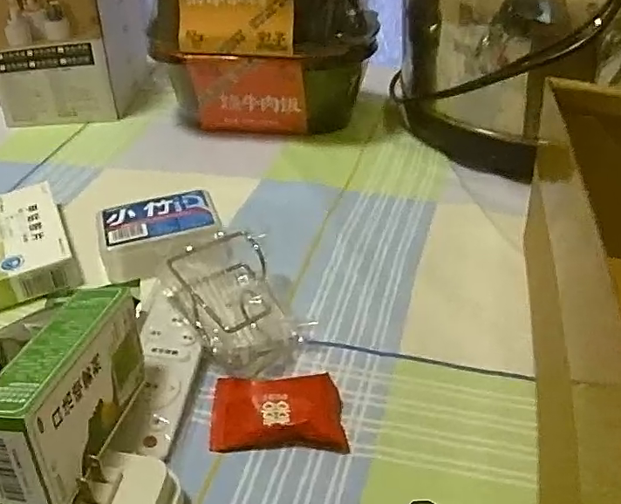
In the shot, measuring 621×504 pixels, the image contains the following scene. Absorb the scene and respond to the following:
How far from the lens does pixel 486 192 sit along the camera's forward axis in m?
0.522

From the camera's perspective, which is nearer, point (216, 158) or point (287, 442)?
point (287, 442)

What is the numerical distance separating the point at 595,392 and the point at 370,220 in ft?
0.921

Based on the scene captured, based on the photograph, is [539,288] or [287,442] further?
[539,288]

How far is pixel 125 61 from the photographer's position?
65.1cm

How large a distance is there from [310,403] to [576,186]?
0.171 m

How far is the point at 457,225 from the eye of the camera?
0.485 m

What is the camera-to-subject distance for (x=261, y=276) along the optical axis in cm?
38.4

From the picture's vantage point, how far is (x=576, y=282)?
275 mm

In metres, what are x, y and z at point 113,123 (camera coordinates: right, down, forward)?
(-0.196, -0.136, 0.641)

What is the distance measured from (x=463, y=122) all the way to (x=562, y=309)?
26.7 centimetres

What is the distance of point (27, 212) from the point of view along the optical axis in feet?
1.531

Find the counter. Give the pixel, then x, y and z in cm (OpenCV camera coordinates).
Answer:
(407,304), at (6.2, 3.2, 41.4)

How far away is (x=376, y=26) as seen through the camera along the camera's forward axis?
557 millimetres

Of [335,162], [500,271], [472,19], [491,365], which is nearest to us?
[491,365]

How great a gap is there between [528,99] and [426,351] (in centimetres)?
24.4

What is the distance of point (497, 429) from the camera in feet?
1.091

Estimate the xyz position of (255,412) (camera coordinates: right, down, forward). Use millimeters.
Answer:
(-27, 81, 325)
